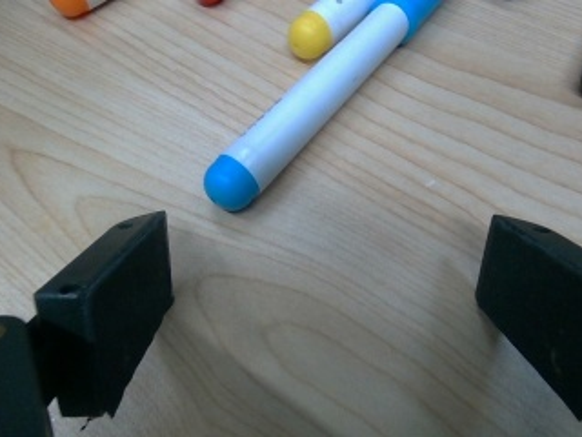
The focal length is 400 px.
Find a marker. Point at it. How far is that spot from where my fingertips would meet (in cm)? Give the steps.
Where the fingertips would meet: at (316, 241), depth ~ 11.2 cm
Marker: at (250, 164), depth ~ 10.5 cm
Ahead = object depth - fingertip depth = 10.5 - 11.2 = -0.7 cm
Right of the fingertips ~ -1.8 cm
Down from the fingertips ~ -2.1 cm
Straight-line distance = sqrt(ahead**2 + right**2 + down**2) = sqrt((-0.7)**2 + (-1.8)**2 + (-2.1)**2) = 2.9 cm
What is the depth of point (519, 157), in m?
0.12
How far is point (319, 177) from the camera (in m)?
0.12
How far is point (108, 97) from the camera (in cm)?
13.4
